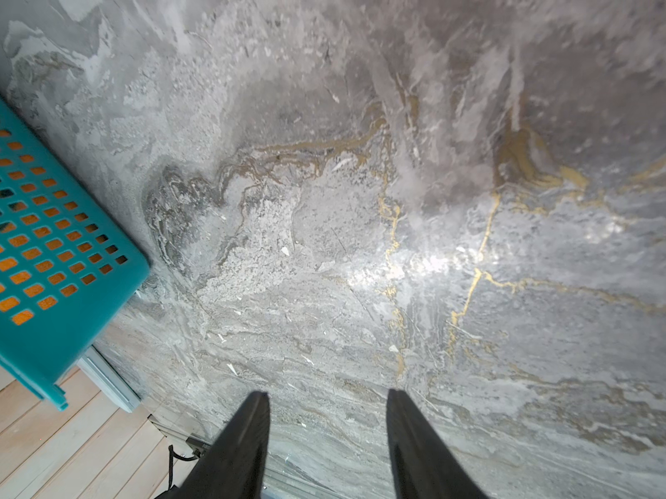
| the teal basket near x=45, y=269 depth along approach from the fingertips | 10.8cm |
| the teal basket lateral offset from jaws | left: 20.9cm |
